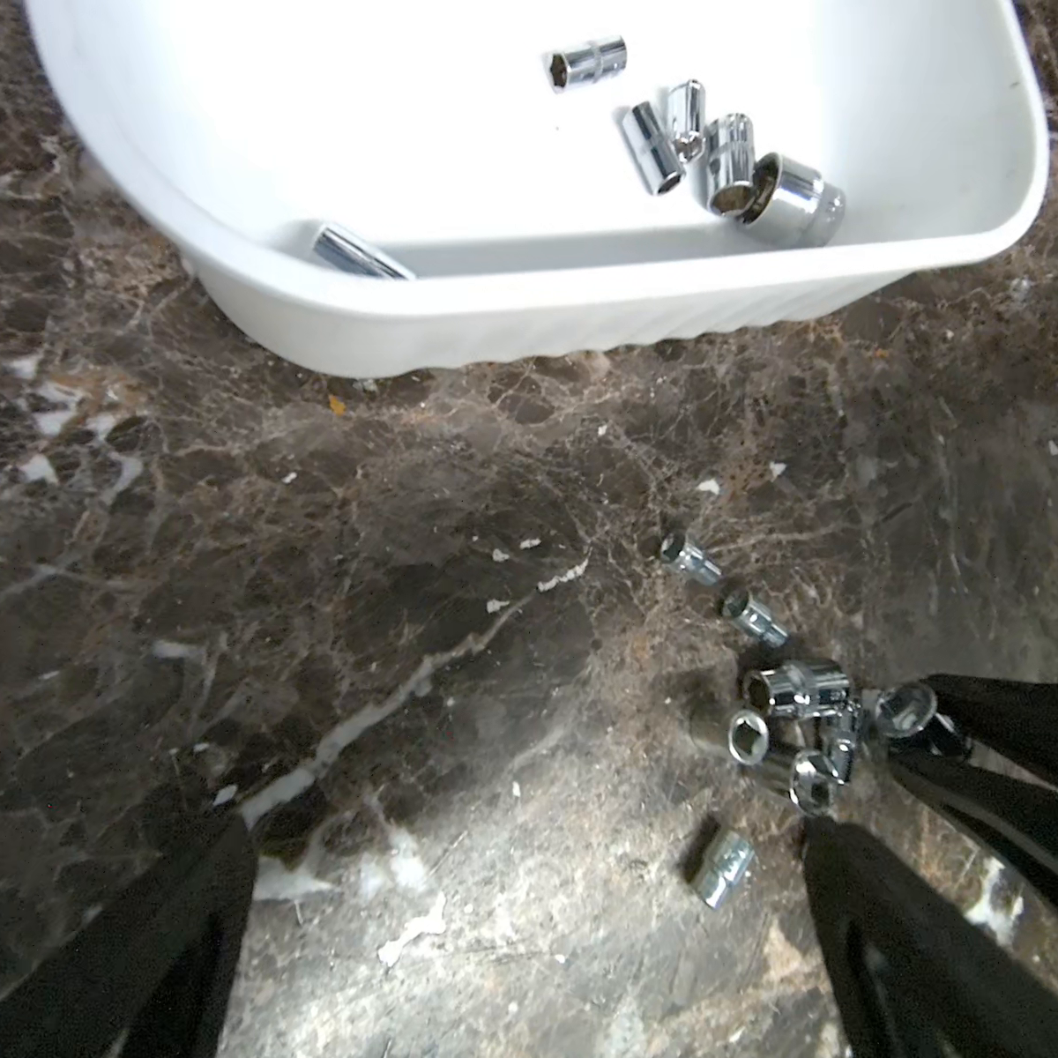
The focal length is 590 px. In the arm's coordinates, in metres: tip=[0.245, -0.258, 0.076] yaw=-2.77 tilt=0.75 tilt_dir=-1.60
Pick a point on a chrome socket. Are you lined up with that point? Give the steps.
Chrome socket: pixel (796, 207)
Where the gripper would land if lowered vertically: (458, 775)
Error right in the picture ≈ 0.101 m
Error up in the picture ≈ 0.159 m
Picture right, in the arm's axes = (cos(yaw), sin(yaw)) = (cos(-2.77), sin(-2.77)) = (-0.932, -0.363)
Picture up, in the arm's axes = (-sin(yaw), cos(yaw)) = (0.363, -0.932)
Move = error right × picture right + error up × picture up = 0.101 × (-0.932, -0.363) + 0.159 × (0.363, -0.932) = (-0.036, -0.185) m
New position = tip + move = (0.245, -0.258) + (-0.036, -0.185) = (0.209, -0.443) m
Length of the move = √((-0.036)² + (-0.185)²) = 0.188 m
Lined up (within 0.02 m)? 0.188 ≥ 0.02, so no
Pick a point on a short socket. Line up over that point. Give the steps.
Short socket: pixel (650, 145)
Where the gripper would land if lowered vertically: (458, 775)
Error right in the picture ≈ 0.055 m
Error up in the picture ≈ 0.180 m
Picture right, in the arm's axes = (cos(yaw), sin(yaw)) = (cos(-2.77), sin(-2.77)) = (-0.932, -0.363)
Picture up, in the arm's axes = (-sin(yaw), cos(yaw)) = (0.363, -0.932)
Move = error right × picture right + error up × picture up = 0.055 × (-0.932, -0.363) + 0.180 × (0.363, -0.932) = (0.014, -0.188) m
New position = tip + move = (0.245, -0.258) + (0.014, -0.188) = (0.259, -0.446) m
Length of the move = √(0.014² + (-0.188)²) = 0.189 m
Lined up already (within 0.02 m)? 0.189 ≥ 0.02, so no
